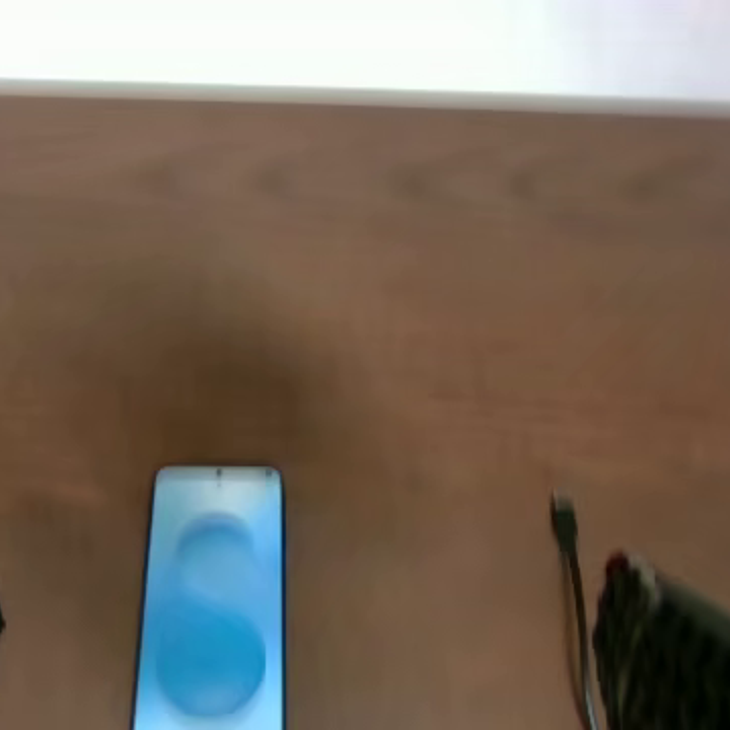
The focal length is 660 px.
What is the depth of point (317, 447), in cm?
40.3
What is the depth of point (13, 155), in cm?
49.9
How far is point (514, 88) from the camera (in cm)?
57.0
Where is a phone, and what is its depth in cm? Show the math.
Position in the image: (209, 666)
Opposite edges: (144, 598), (282, 598)
Size in pixels = 282 - 144 = 138 px
Actual size ≈ 7.2 cm
Distance = focal length × actual size / size in pixels = 660 × 7.2 / 138 = 34.4 cm
